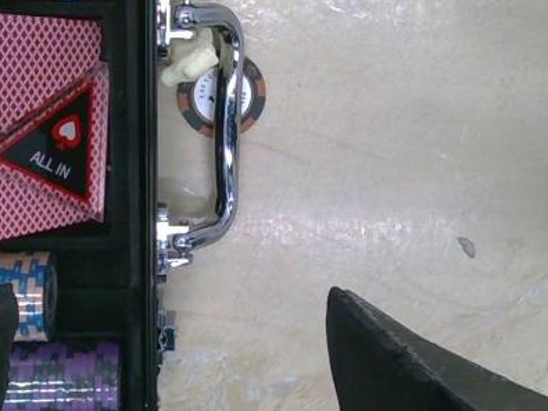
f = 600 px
[request] How far away does the spot at (x=322, y=386) sit from the point where this was shot? [metres] Tell me briefly.
[reply] The camera is 0.330 m from the spot at (x=322, y=386).
[request] Depth to the spot at (x=71, y=192), please. [metres] Tell me briefly.
[reply] I'd estimate 0.250 m.
[request] distance camera the open black poker case @ (x=140, y=29)
[metres] Tell me briefly.
[reply] I'd estimate 0.222 m.
[request] Which lies at a shorter distance from the camera: the spot at (x=497, y=202) or the spot at (x=36, y=29)? Tell me briefly.
[reply] Closer: the spot at (x=36, y=29)
[request] How far from the camera would you say the spot at (x=262, y=154) is? [metres] Tell me briefly.
[reply] 0.284 m from the camera.
[request] Estimate depth: the spot at (x=35, y=378). [metres] Tell me briefly.
[reply] The depth is 0.249 m.
[request] Would you say the spot at (x=17, y=252) lies more than 0.1 m from where the camera is? Reply YES or NO.
[reply] YES
